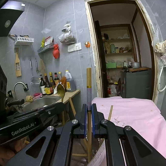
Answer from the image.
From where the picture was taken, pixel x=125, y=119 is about 32.9 centimetres away.
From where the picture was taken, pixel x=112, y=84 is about 190.2 centimetres away.
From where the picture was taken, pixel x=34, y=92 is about 87.5 centimetres away.
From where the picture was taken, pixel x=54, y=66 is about 100.6 centimetres away.
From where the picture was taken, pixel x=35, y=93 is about 89.8 centimetres away.
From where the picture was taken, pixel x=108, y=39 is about 177.9 centimetres away.
